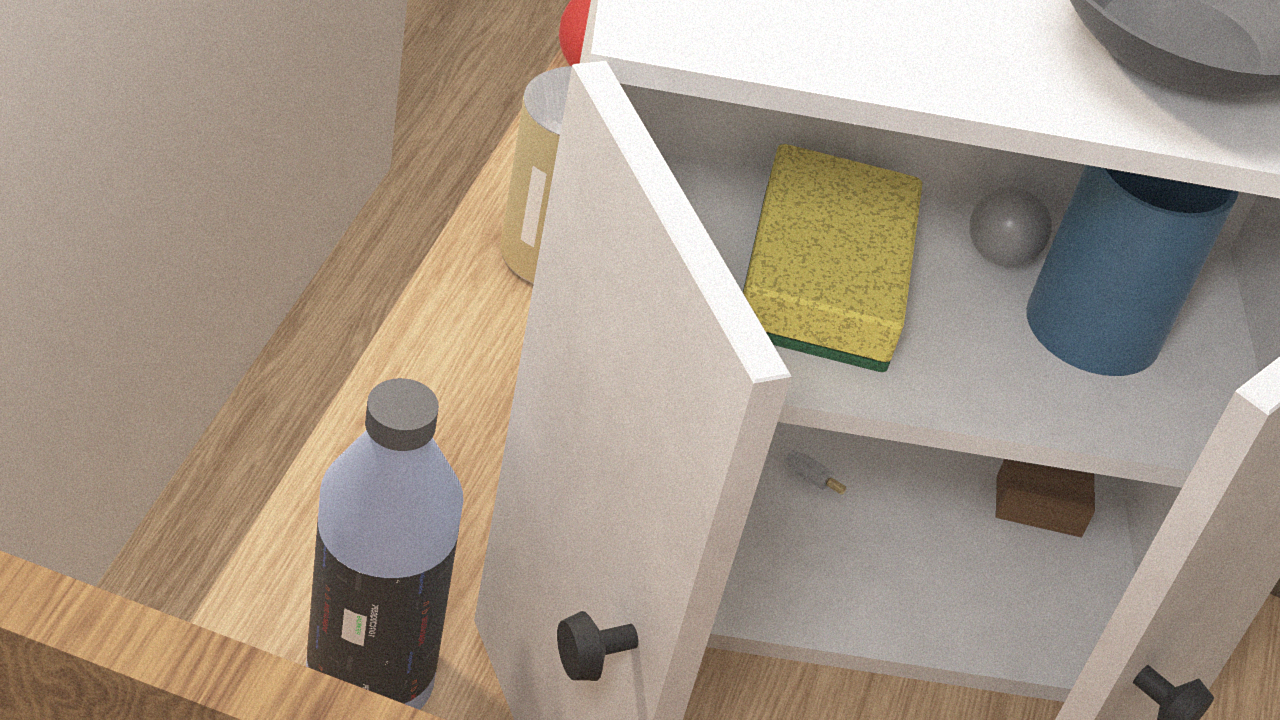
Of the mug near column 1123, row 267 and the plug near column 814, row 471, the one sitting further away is the plug.
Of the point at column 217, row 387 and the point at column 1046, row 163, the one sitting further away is the point at column 217, row 387.
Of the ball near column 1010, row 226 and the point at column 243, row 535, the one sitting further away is the point at column 243, row 535.
